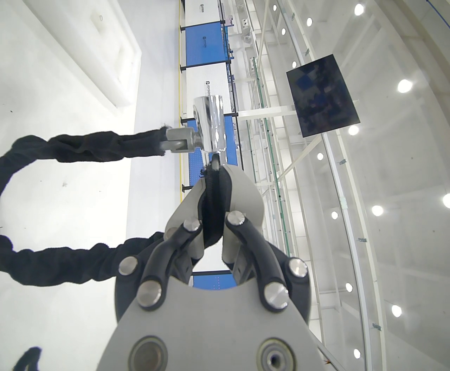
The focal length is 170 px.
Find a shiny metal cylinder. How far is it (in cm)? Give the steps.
Position in the image: (209, 121)
Endpoints: (207, 96), (212, 152)
Size in the image = √((212 - 207)² + (152 - 96)²) = 56 px
True size ≈ 3.7 cm
Depth = focal length × true size / size in the image = 170 × 3.7 / 56 = 11.2 cm
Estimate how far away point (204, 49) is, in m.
3.42
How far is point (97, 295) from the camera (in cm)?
31.6
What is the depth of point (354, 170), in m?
3.53
